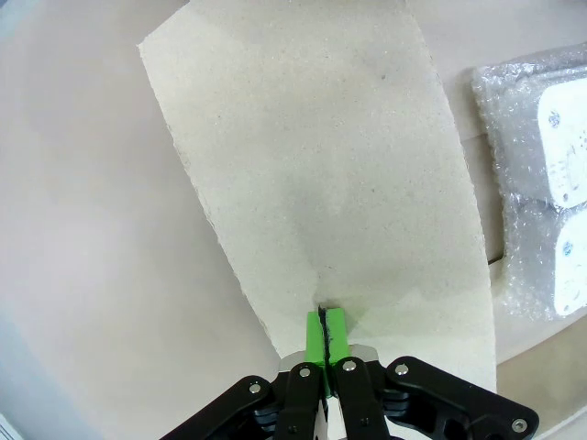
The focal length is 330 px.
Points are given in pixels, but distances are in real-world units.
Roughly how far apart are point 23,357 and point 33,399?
120 mm

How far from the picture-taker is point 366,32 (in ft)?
0.33

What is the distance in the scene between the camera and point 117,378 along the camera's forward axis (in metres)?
0.31

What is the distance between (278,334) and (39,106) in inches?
10.56

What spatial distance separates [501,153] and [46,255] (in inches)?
15.78

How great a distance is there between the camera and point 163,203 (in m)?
0.23

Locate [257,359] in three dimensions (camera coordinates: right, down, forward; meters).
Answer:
(-0.029, 0.121, 0.276)

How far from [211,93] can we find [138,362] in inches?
11.32

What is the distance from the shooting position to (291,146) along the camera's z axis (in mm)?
122

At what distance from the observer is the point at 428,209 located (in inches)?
4.52

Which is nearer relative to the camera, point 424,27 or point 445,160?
point 445,160

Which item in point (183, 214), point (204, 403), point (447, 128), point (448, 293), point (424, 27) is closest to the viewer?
point (447, 128)

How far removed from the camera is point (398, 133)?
0.11 metres

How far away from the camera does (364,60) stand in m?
0.10

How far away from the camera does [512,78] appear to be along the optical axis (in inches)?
7.11

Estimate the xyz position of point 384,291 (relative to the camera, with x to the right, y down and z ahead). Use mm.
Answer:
(39, 28, 132)

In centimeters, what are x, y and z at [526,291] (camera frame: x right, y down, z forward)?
(20.3, 6.0, 23.1)

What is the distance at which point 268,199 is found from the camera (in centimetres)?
13.3

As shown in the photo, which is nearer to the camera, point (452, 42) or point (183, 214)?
point (452, 42)

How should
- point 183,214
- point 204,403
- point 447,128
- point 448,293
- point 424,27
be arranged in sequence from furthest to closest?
point 204,403 → point 183,214 → point 424,27 → point 448,293 → point 447,128

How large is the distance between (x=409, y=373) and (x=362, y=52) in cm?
10.7

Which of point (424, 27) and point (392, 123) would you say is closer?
point (392, 123)

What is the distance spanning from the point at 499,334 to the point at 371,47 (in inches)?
10.68
